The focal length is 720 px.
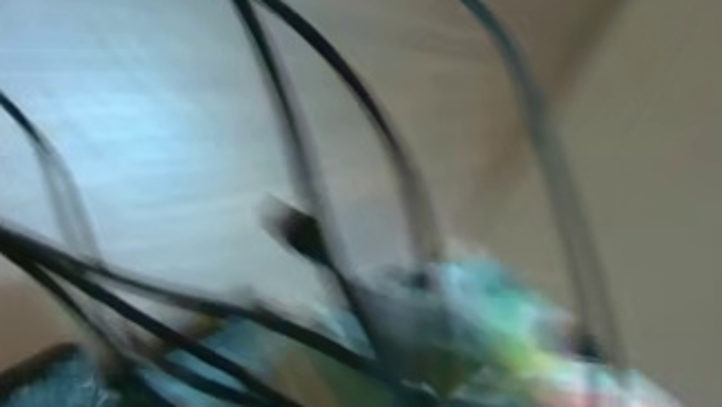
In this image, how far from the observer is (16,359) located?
0.414 metres

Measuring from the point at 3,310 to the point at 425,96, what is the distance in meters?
0.310

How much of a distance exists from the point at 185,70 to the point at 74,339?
0.188 metres

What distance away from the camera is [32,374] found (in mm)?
88

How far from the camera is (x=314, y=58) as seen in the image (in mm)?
412

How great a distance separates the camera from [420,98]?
0.542 m

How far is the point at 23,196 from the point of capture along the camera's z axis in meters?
0.331

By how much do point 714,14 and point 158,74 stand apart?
61.0 centimetres

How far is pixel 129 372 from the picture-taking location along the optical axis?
501mm

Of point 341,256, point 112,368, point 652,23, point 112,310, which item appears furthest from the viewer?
point 652,23

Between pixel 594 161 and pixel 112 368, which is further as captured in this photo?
pixel 594 161

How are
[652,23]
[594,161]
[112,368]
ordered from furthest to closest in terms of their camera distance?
[594,161], [652,23], [112,368]

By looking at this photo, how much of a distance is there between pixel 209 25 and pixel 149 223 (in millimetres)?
129

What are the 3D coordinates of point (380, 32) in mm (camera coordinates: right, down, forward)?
(13, -106, 438)

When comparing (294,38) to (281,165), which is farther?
(281,165)

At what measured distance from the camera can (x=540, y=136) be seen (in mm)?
832

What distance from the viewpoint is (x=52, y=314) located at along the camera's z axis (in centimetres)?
40.7

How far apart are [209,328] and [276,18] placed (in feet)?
0.904

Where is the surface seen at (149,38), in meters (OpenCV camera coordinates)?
(-0.091, -0.072, 0.316)

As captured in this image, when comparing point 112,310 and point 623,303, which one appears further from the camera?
point 623,303

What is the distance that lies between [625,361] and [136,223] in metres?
0.636

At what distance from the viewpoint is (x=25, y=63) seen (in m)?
0.282

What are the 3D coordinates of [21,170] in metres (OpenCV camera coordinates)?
(-0.143, -0.015, 0.319)
